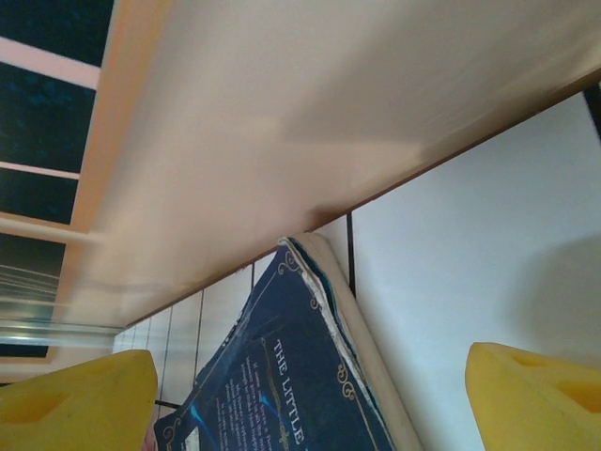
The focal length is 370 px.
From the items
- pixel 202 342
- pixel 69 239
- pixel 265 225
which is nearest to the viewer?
pixel 265 225

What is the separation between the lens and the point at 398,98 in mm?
111

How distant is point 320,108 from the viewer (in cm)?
11.7

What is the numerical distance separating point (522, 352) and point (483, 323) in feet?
0.097

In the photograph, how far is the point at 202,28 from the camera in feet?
0.300

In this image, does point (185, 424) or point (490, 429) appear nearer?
point (490, 429)

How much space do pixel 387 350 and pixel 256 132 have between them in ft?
0.306

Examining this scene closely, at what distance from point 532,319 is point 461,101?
0.214ft

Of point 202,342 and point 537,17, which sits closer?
point 537,17

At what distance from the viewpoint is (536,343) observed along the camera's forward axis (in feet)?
0.317

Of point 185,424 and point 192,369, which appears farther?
point 192,369

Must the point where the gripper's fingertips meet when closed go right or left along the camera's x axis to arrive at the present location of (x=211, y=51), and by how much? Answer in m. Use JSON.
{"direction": "left", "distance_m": 0.025}

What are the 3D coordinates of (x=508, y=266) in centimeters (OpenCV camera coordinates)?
(6.1, 1.1, 10.7)

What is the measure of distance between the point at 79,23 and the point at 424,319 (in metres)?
0.133

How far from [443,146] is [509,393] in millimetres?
85

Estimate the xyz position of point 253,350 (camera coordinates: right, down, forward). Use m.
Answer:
(-0.025, 0.065, 0.200)

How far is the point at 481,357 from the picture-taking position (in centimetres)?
8.5

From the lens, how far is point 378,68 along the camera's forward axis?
0.330 ft

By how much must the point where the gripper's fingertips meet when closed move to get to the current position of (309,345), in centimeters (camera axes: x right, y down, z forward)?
(0.2, 1.6, 7.0)

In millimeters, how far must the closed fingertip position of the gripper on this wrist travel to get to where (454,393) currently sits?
52

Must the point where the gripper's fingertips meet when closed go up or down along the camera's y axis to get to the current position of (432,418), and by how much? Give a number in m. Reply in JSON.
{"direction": "down", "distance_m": 0.026}

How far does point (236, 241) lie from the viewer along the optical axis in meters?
0.233

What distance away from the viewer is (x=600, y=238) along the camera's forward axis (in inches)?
3.54

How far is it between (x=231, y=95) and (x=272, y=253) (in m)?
0.135

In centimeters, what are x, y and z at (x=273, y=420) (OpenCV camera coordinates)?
(-1.2, 8.9, 17.1)

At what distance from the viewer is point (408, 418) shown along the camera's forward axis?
12.6cm

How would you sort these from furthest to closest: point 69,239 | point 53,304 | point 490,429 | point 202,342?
point 53,304, point 202,342, point 69,239, point 490,429
